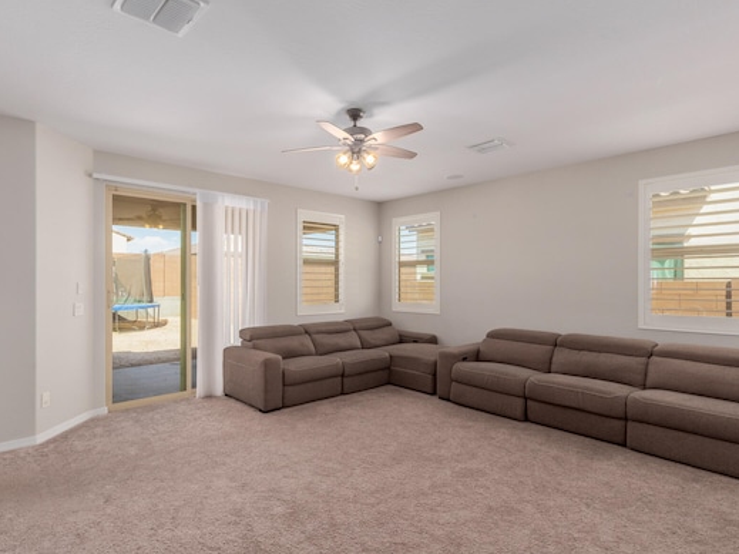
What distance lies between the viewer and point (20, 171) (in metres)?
3.33

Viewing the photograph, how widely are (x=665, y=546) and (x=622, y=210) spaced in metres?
3.34

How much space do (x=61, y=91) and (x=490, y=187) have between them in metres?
4.87

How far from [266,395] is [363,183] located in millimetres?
3083

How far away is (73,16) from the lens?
2041 millimetres

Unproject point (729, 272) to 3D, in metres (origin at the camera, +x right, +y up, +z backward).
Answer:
(3.28, 0.04, -4.10)

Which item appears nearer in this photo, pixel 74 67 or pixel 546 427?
pixel 74 67

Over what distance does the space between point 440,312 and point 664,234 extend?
2857 millimetres

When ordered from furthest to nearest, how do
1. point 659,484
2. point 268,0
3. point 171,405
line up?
point 171,405 > point 659,484 > point 268,0

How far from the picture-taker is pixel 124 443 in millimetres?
3454

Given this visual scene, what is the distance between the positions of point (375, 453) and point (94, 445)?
2.42m

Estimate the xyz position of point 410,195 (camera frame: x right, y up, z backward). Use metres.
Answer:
(0.63, 1.29, -6.69)

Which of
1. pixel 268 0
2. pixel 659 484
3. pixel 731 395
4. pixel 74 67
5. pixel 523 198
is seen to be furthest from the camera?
pixel 523 198

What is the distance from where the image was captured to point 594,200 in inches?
192

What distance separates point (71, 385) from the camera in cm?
384

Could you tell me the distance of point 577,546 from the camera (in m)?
2.32

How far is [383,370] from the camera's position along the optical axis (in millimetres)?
5666

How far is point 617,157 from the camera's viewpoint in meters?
4.72

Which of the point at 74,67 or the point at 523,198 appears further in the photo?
the point at 523,198

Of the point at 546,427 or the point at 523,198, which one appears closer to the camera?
the point at 546,427

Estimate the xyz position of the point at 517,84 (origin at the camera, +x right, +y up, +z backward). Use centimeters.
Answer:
(101, 133, -298)

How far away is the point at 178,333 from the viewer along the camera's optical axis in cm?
498

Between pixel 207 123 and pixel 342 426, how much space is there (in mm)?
3079
